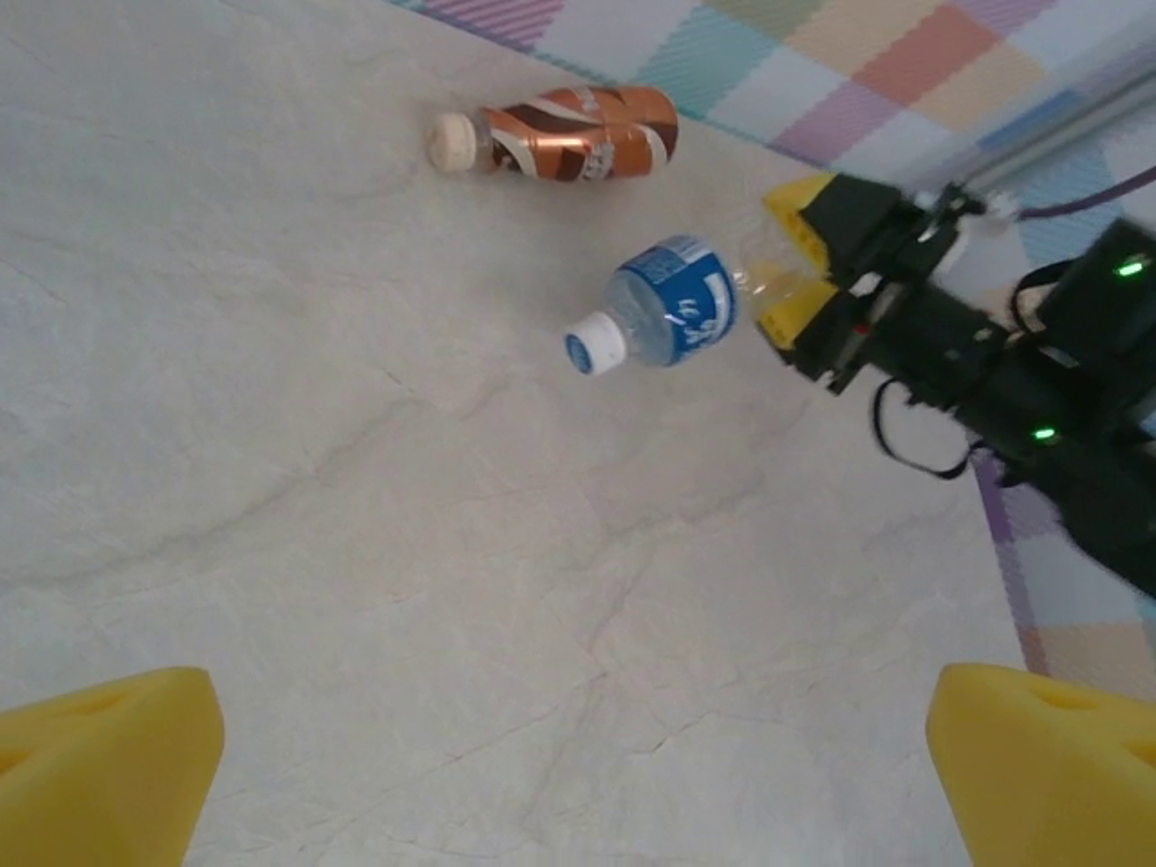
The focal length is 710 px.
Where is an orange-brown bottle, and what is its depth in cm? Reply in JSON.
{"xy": [569, 136], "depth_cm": 43.2}
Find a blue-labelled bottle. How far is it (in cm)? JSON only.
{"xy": [672, 307], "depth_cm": 36.8}
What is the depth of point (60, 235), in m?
0.306
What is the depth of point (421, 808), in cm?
32.4
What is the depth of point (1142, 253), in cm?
31.0
